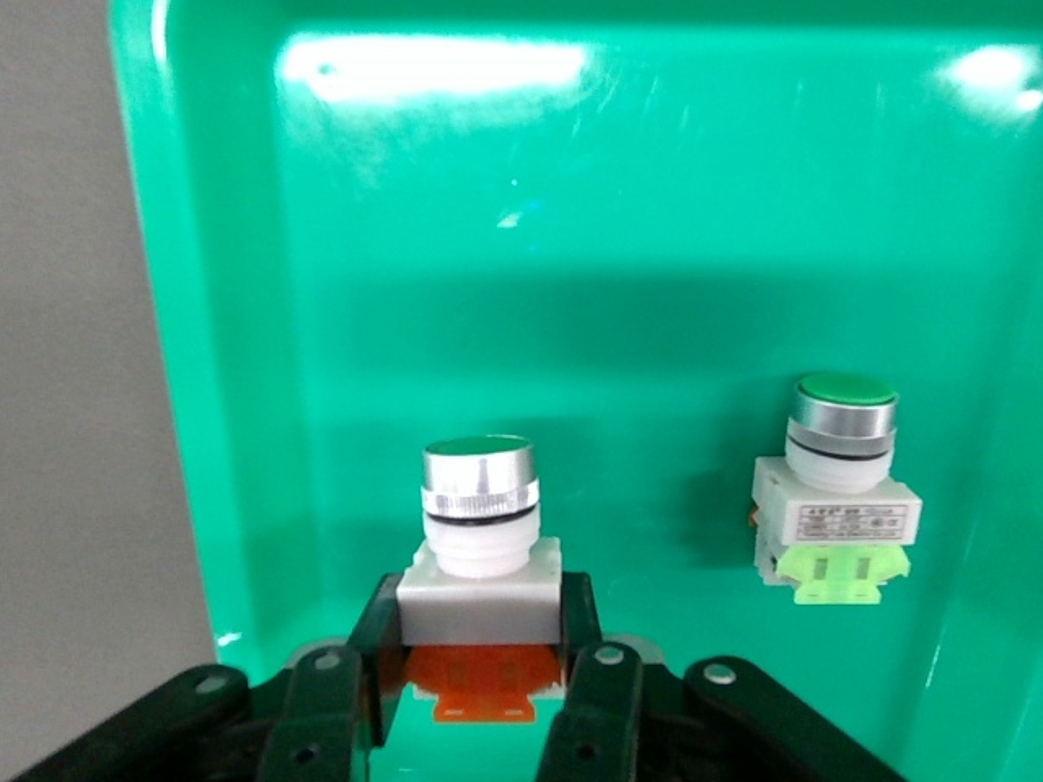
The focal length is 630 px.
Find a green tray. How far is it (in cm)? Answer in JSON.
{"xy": [580, 227], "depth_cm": 17.4}
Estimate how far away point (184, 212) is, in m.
0.148
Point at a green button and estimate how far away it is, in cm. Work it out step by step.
Position in the image: (831, 386)
Edge pixels: (800, 389), (892, 389)
Size in the image = 892 - 800 = 92 px
Real size ≈ 2.4 cm
Depth = focal length × real size / size in the image = 630 × 2.4 / 92 = 16.4 cm
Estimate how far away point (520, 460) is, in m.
0.145
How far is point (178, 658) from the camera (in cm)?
23.0
